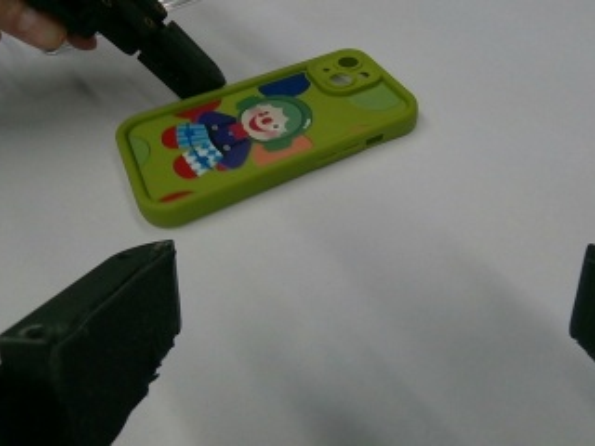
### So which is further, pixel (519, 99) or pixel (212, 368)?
Pixel (519, 99)

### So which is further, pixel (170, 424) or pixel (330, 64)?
Pixel (330, 64)

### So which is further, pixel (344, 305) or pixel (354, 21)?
Pixel (354, 21)

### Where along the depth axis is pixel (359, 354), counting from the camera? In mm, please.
145 mm

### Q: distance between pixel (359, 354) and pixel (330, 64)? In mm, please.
169 mm

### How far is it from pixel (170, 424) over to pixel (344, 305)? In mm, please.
73 mm

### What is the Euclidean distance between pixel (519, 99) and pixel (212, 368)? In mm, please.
213 mm

